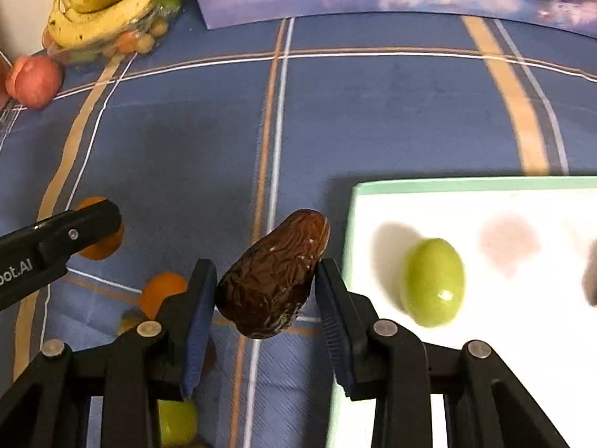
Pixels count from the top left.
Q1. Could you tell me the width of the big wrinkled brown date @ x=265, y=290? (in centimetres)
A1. 2.8 centimetres

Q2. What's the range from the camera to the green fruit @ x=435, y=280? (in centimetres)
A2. 14.3 centimetres

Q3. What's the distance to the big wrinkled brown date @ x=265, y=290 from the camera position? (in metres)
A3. 0.108 metres

